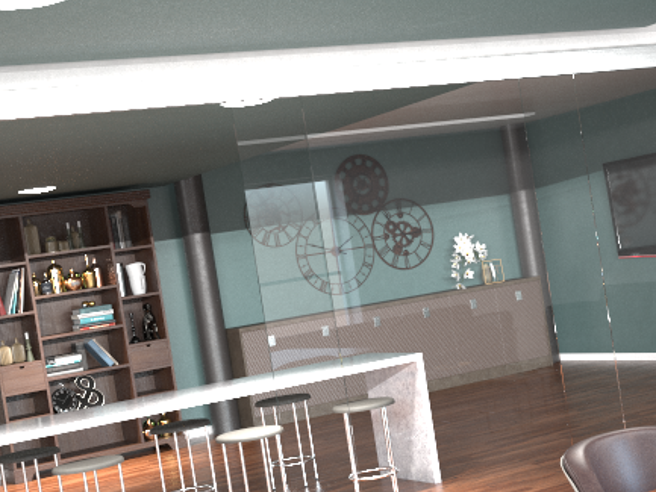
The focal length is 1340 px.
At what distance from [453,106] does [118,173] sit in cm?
424

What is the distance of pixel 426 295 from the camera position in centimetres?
517

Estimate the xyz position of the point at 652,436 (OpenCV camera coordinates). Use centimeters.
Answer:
(77, 45, 313)

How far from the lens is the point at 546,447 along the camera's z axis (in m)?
5.37

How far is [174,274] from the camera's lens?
35.8 ft

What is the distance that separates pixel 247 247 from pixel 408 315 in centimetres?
617

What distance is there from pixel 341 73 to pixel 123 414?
2.18 m

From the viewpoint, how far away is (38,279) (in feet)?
33.2

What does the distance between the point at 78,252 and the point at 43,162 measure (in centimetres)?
255

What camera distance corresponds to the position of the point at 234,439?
246 inches

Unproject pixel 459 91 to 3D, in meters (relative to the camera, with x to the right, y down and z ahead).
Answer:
(0.52, -0.61, 5.31)

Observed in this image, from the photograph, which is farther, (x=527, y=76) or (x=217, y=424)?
(x=217, y=424)

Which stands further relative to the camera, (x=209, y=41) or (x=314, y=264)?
(x=314, y=264)

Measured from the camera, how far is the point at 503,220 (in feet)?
17.6

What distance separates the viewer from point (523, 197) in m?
5.41

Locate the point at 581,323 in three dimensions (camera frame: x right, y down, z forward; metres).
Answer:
(1.05, 0.32, 5.49)

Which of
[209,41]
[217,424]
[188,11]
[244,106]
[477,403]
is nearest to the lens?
[188,11]

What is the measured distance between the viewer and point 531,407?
17.6 feet

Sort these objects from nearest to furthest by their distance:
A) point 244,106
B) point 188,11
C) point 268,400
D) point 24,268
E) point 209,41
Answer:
point 188,11
point 209,41
point 244,106
point 268,400
point 24,268

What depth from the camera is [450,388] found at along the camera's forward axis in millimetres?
5191

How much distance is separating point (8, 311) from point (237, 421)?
2.04m

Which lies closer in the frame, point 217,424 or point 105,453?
point 105,453

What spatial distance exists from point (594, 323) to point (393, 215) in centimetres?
104
